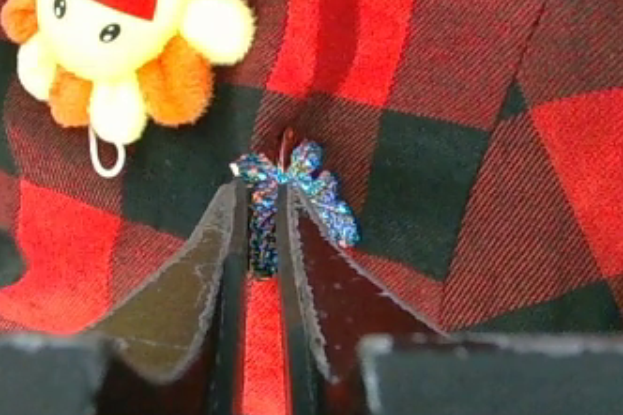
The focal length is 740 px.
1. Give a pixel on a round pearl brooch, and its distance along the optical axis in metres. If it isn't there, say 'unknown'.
unknown
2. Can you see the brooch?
yes
